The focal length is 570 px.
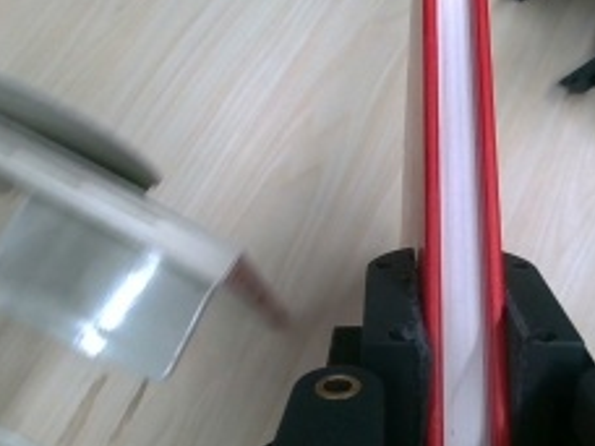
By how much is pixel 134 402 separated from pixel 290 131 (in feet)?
0.641

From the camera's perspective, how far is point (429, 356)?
78mm

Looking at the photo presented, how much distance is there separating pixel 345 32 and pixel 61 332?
0.892ft

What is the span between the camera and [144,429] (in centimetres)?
33.9

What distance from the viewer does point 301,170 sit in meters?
0.382

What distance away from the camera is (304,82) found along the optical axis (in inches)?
15.90

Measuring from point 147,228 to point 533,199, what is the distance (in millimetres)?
245

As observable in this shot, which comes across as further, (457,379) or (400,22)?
(400,22)

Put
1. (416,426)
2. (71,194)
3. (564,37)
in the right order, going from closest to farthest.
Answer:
(416,426) → (71,194) → (564,37)

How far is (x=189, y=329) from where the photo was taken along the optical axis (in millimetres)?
354

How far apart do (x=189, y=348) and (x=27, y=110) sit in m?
0.168

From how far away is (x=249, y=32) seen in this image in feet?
1.383

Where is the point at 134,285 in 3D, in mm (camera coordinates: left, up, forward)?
(98, -39, 367)

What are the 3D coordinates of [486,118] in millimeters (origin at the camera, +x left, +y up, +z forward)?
(-31, 17, 90)

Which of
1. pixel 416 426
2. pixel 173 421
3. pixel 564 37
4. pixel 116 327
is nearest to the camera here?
pixel 416 426

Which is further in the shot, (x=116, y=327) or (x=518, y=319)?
(x=116, y=327)

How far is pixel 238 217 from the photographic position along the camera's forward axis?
0.375 meters

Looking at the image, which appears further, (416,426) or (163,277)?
(163,277)

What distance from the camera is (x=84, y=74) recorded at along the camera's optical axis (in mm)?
423

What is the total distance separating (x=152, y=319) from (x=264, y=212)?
94 mm

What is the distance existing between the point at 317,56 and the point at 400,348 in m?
0.360

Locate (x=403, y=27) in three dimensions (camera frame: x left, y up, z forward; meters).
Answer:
(-0.077, 0.141, 0.410)

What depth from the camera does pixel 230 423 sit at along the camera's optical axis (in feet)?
1.096
